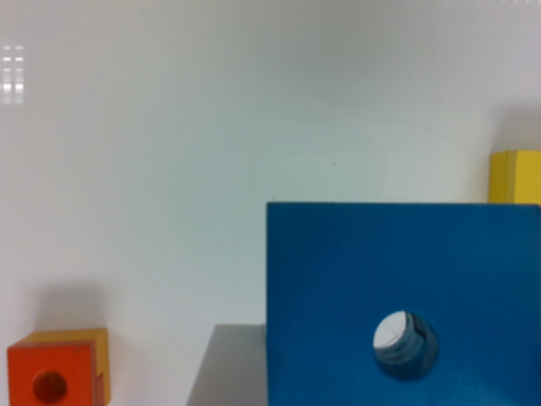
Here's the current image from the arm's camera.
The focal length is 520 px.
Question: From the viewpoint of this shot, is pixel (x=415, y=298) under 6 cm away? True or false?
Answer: False.

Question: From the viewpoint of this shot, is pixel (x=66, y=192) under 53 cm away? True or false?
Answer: True.

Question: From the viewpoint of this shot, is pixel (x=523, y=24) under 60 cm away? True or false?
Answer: True.

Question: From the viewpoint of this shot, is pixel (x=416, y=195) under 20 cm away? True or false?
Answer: False.

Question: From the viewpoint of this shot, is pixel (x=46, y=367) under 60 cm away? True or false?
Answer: True.

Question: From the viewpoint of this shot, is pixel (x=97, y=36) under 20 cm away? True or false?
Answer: False.

